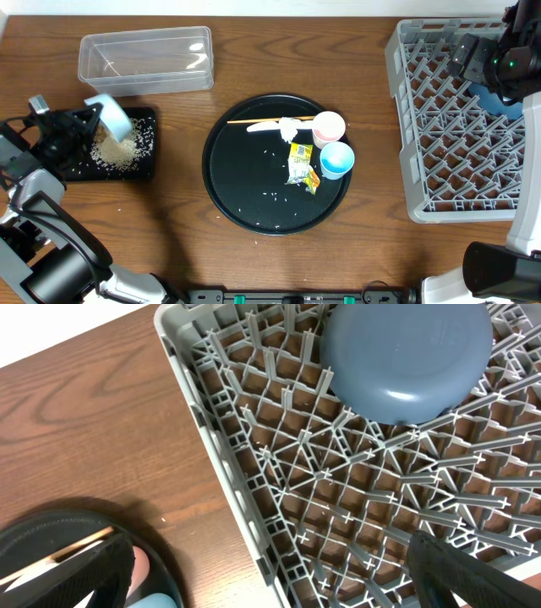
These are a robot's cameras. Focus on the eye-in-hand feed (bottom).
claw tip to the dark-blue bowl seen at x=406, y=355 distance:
11.6 inches
